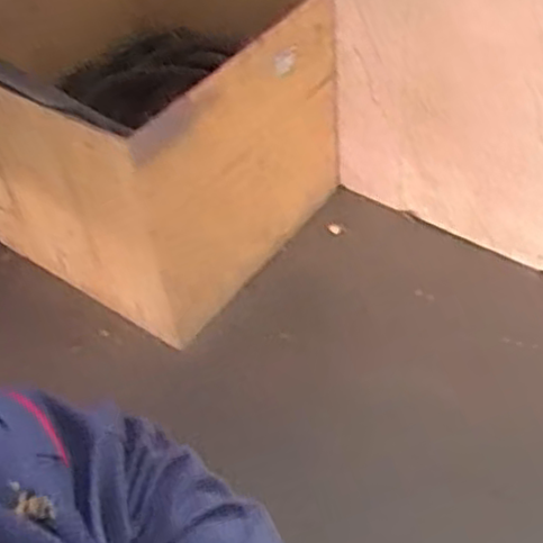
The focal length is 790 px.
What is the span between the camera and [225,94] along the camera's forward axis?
4.844ft

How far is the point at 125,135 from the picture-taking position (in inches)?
53.79

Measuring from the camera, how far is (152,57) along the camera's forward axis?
185.4 cm

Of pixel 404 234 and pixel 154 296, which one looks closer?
pixel 154 296

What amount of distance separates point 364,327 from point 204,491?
57.06 inches

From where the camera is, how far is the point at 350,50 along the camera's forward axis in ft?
5.898

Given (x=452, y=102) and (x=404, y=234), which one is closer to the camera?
(x=452, y=102)

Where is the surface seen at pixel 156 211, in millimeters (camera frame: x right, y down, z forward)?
(-218, -114, 1520)

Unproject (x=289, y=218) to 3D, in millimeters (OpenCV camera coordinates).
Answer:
(42, -123, 1833)

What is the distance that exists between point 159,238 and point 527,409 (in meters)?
0.858

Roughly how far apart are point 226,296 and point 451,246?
55.0 centimetres

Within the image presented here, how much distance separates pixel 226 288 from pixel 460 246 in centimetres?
56.6

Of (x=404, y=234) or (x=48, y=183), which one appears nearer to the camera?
(x=48, y=183)

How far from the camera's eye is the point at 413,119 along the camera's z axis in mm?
1789

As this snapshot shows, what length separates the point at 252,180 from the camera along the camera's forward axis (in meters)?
1.662

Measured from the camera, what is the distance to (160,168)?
1.472m

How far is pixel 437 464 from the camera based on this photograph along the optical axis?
1.686 m

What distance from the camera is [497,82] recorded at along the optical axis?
5.229ft

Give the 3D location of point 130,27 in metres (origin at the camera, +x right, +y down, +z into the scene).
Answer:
(-0.330, -0.575, 1.866)

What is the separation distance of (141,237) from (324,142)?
20.35 inches

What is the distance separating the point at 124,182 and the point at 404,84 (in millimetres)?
691
